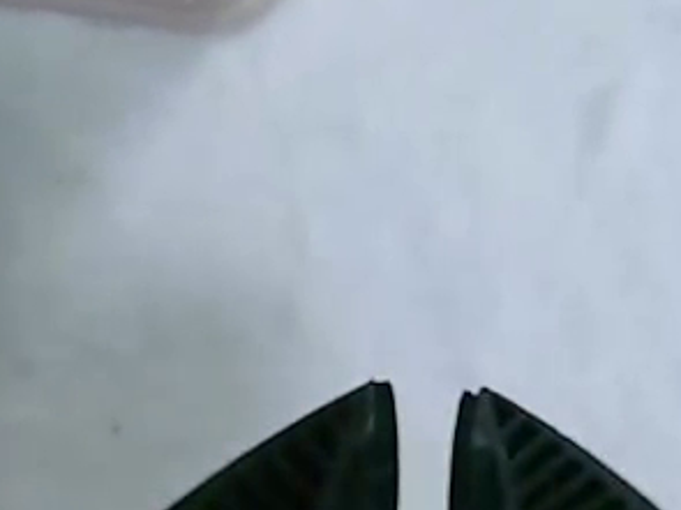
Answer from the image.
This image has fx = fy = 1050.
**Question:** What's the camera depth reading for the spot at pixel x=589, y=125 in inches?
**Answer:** Approx. 7.4 inches

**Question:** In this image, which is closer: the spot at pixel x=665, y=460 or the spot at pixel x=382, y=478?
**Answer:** The spot at pixel x=382, y=478

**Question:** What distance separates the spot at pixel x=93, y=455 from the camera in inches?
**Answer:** Approx. 7.5 inches

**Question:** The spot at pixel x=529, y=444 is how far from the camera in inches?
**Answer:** Approx. 4.7 inches

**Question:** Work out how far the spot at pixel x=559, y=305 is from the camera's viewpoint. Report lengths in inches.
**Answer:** Approx. 7.3 inches

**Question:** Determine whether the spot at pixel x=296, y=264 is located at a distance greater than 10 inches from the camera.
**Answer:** No

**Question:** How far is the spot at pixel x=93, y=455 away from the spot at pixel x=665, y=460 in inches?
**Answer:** Approx. 4.0 inches

